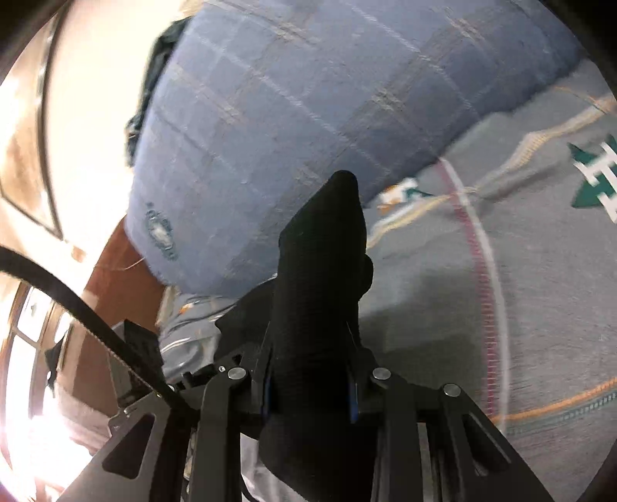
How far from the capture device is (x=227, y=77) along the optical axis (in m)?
0.26

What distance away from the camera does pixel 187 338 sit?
56.0cm

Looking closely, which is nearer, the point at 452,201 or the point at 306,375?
the point at 306,375

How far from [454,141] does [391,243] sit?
6.75 inches

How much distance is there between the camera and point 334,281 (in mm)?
106

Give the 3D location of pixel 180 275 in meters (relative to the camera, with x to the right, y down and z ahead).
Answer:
(-0.364, 0.028, 0.628)

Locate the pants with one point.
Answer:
(324, 270)

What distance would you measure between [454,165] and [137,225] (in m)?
0.76

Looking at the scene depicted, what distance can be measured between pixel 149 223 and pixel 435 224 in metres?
0.64

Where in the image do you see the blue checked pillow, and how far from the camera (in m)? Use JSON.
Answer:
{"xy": [289, 97], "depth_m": 0.260}

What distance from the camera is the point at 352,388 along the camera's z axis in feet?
0.25

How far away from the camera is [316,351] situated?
90 mm

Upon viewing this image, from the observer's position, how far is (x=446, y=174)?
21.7 centimetres

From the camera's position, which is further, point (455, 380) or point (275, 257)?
point (275, 257)

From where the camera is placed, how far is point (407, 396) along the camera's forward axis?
64mm

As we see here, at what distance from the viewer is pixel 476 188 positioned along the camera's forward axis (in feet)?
0.54

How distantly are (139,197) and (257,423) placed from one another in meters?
0.64

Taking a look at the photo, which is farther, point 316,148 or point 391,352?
point 316,148

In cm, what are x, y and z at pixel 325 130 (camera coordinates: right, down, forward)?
(2.7, -17.9, 27.9)
